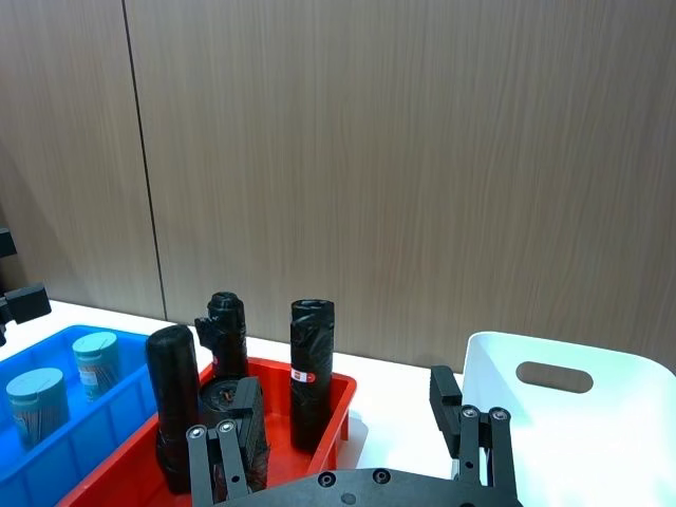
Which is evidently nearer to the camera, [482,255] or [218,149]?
[482,255]

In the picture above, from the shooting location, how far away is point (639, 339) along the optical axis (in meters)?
0.513

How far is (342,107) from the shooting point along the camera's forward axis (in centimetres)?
54.2

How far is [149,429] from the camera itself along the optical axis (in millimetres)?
389

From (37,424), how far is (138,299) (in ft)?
1.136

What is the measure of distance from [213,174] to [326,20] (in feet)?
0.893

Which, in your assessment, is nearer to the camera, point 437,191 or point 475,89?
point 475,89

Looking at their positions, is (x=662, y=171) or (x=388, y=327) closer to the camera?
(x=662, y=171)

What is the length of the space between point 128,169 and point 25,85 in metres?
0.221

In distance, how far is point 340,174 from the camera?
57.2 cm

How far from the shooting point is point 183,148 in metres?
0.637

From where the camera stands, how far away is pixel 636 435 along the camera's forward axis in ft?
1.432

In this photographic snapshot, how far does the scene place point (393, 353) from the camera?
634mm

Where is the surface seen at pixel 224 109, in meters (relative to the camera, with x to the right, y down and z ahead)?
(-0.161, -0.209, 0.597)

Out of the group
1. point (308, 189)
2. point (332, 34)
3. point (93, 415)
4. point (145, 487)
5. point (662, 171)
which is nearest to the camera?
point (145, 487)

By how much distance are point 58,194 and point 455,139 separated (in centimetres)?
68.0

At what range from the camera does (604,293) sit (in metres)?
0.510

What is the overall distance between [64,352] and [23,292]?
39.4 cm

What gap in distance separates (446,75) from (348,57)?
12.5 centimetres

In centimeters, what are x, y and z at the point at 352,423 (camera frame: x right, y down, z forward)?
(2.0, 20.7, 50.7)

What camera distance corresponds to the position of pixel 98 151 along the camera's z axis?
2.235 ft

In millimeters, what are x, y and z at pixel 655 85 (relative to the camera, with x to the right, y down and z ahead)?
(331, -175, 427)

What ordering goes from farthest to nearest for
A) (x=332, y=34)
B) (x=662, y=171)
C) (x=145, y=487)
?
(x=332, y=34)
(x=662, y=171)
(x=145, y=487)
